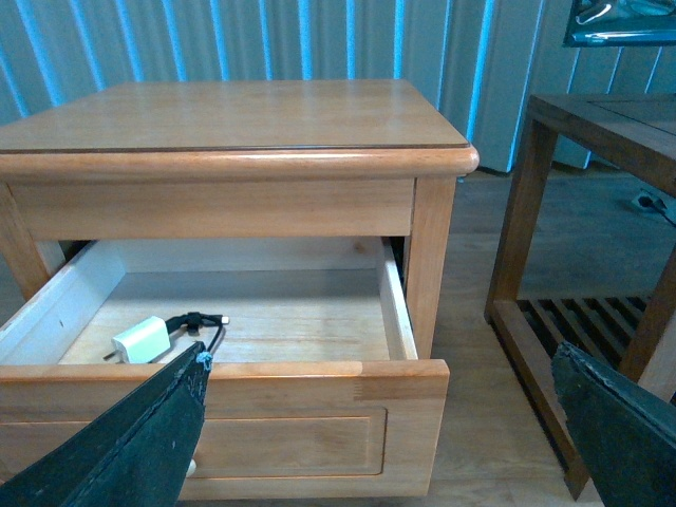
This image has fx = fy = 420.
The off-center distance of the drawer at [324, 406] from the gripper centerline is eighteen millimetres left.
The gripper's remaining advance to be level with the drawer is one hundred twenty millimetres.
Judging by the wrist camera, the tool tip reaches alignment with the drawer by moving down.
